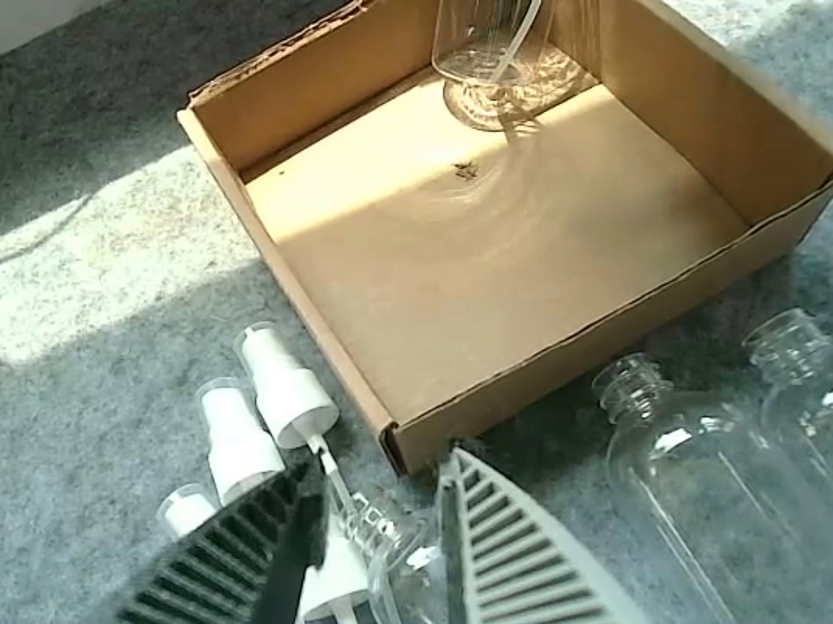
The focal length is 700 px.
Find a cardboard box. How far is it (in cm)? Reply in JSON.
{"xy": [462, 267], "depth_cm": 24.9}
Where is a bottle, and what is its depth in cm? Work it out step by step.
Location: (697, 472)
Endpoints: (682, 577), (807, 499)
Apparent size = √((807 - 682)² + (577 - 499)²) = 147 px
Physical size ≈ 4.2 cm
Distance from the camera = focal length · physical size / apparent size = 700 · 4.2 / 147 = 20.0 cm
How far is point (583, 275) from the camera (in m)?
0.237
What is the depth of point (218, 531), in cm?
11.2
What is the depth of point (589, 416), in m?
0.219
